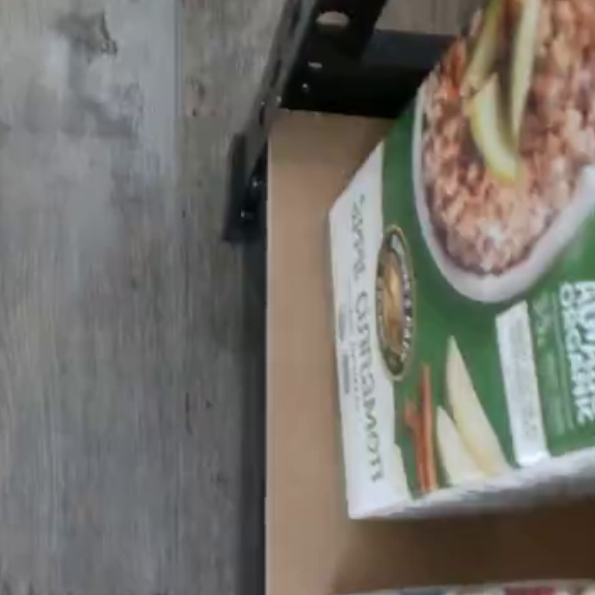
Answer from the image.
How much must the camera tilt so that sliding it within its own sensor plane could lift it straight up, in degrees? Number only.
70

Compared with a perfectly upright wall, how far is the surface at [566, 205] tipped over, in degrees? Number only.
9

